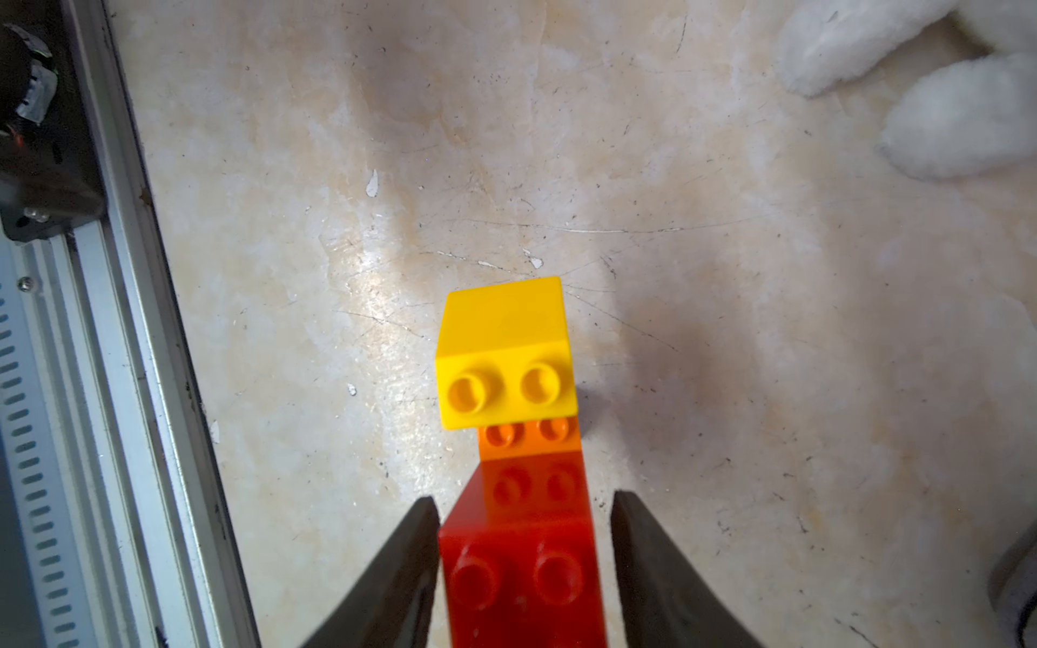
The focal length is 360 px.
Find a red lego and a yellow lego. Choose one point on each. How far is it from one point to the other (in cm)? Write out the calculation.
Red lego: at (516, 532), depth ≈ 6.9 cm
Yellow lego: at (502, 352), depth ≈ 8.1 cm
Gap across the image ≈ 3.1 cm
Depth gap = 8.1 - 6.9 = 1.2 cm
Total distance = √(gap across the image² + depth gap²) = √(3.1² + 1.2²) = 3.3 cm
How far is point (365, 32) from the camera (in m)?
0.244
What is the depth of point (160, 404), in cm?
24.9
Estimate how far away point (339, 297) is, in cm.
24.1
